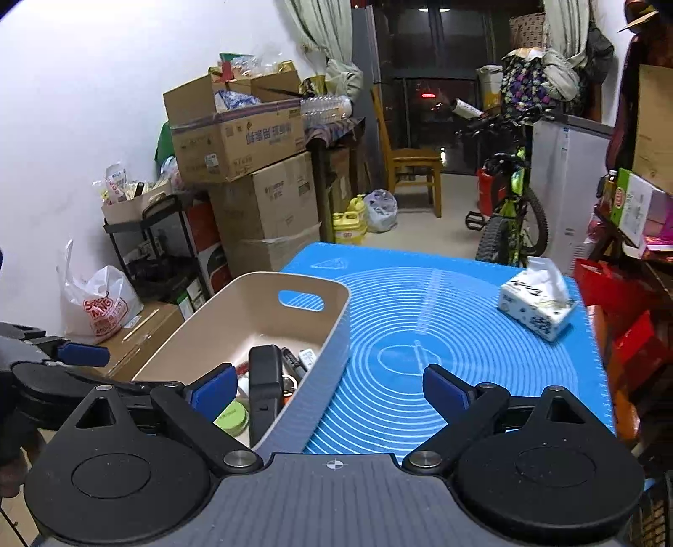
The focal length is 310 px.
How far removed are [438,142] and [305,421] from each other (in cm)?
322.2

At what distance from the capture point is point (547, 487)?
40 millimetres

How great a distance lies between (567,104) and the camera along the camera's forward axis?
1.232 meters

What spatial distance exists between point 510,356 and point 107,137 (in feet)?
5.211

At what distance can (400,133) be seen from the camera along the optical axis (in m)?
2.851

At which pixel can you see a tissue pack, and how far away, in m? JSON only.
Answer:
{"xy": [536, 305], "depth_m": 0.453}

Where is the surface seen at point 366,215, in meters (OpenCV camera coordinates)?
(0.198, -0.503, 1.912)

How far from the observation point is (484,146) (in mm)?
2618

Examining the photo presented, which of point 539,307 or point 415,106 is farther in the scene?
point 415,106

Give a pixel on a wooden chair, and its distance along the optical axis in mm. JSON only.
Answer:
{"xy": [415, 153], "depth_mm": 2016}

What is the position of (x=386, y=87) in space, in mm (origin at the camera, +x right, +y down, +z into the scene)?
(446, -1792, 2243)

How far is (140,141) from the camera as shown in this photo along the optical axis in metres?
1.144

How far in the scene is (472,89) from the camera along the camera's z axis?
234.9cm

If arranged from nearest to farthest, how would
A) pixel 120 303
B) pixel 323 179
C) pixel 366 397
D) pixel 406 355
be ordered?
pixel 366 397, pixel 406 355, pixel 120 303, pixel 323 179

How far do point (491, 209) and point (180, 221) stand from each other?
1.977 m

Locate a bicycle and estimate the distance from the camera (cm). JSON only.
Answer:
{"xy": [511, 211], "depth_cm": 96.6}

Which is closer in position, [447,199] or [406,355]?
[406,355]

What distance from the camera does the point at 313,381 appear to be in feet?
1.099

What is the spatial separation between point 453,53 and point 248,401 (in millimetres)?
3304

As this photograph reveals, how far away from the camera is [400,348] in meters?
0.491
